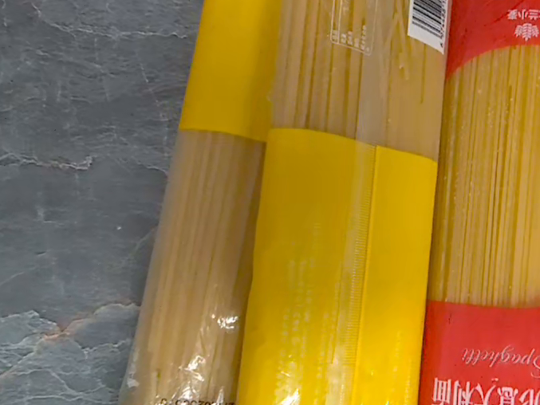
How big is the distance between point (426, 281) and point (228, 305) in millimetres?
83

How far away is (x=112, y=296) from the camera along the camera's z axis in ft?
0.83

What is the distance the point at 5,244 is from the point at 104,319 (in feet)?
0.16

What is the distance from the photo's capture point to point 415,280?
21.9cm

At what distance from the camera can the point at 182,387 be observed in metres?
0.21

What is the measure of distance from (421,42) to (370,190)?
6.7 cm

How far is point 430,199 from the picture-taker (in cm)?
22.4

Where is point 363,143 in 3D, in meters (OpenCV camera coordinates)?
(0.038, -0.022, 0.209)

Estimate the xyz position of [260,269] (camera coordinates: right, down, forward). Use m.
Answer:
(-0.001, 0.023, 0.204)

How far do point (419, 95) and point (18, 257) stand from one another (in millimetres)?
177

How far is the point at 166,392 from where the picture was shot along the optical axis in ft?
0.71

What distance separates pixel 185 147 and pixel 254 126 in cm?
2.9

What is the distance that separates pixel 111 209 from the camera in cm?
25.7

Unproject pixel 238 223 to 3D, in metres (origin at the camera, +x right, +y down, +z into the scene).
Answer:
(-0.010, 0.008, 0.221)

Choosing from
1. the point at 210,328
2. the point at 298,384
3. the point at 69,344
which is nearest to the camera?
the point at 298,384

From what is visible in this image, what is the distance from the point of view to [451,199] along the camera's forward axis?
22.6 centimetres

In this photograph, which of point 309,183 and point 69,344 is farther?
point 69,344

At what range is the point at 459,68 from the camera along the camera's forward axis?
0.23 metres

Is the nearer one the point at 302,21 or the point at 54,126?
the point at 302,21

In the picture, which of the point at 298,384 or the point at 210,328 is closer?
the point at 298,384

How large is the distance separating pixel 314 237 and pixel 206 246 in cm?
4.5

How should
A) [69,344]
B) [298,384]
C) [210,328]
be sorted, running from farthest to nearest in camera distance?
[69,344]
[210,328]
[298,384]

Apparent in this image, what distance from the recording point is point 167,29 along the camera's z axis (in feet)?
0.87
